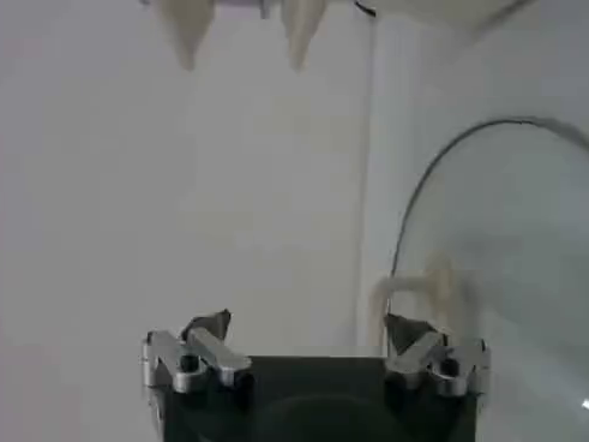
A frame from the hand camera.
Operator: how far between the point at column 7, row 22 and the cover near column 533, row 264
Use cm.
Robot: approx 59.0 centimeters
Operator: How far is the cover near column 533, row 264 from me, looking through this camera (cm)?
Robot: The cover near column 533, row 264 sits about 21.1 centimeters away.
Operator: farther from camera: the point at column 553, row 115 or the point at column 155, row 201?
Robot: Farther: the point at column 155, row 201
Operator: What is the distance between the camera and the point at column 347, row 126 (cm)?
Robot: That's 52.5 centimeters.
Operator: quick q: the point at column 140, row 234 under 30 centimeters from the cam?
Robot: no
